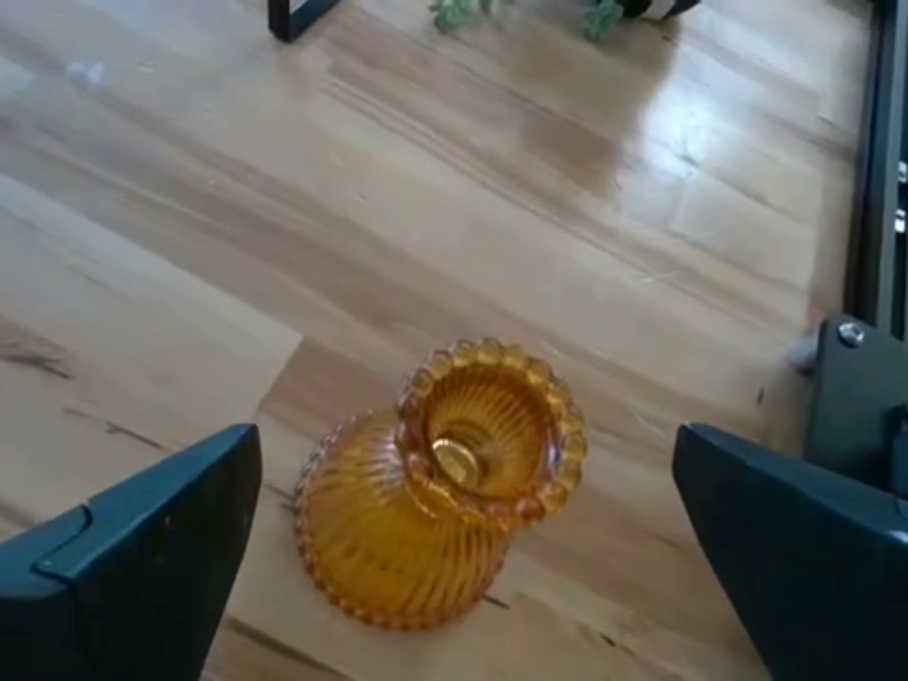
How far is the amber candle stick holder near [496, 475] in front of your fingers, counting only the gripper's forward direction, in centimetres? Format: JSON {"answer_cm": 1.3}
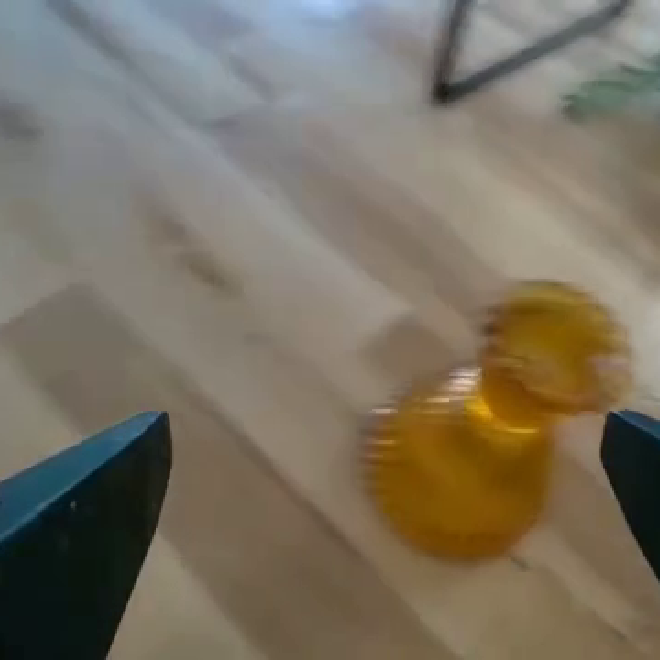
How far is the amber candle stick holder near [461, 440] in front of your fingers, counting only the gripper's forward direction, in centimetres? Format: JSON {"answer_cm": 9.4}
